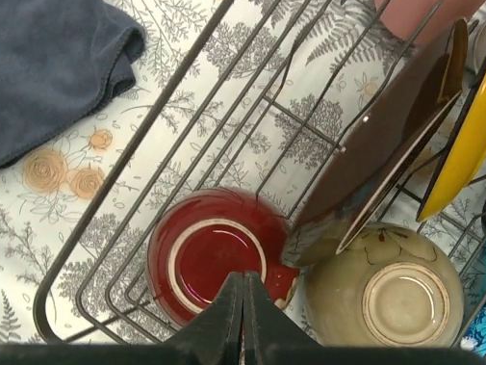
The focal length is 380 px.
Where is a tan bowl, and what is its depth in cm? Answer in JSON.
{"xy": [389, 292], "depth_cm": 23.0}
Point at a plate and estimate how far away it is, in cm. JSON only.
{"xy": [485, 111], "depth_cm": 18.2}
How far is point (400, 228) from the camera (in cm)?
25.9
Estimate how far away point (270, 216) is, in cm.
24.2
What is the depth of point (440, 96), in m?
0.16
